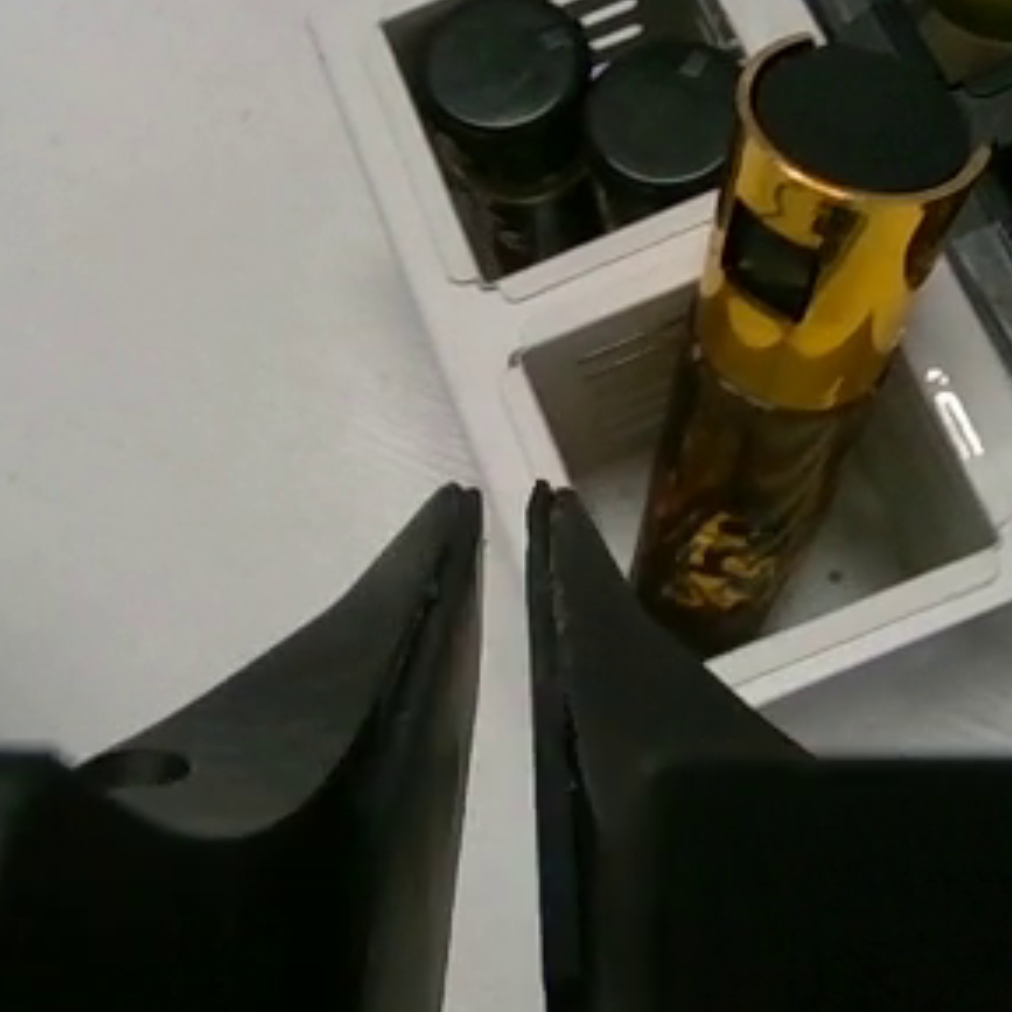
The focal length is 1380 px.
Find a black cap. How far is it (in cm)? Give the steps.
Pixel: (506, 57)
Edge pixels: (423, 74), (582, 97)
Apparent size = sqrt((582 - 423)^2 + (97 - 74)^2) = 161 px
Physical size ≈ 3.8 cm
Distance = focal length * physical size / apparent size = 1380 * 3.8 / 161 = 32.6 cm
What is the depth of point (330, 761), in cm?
7.9
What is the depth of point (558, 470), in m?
0.280
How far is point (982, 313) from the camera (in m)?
0.279
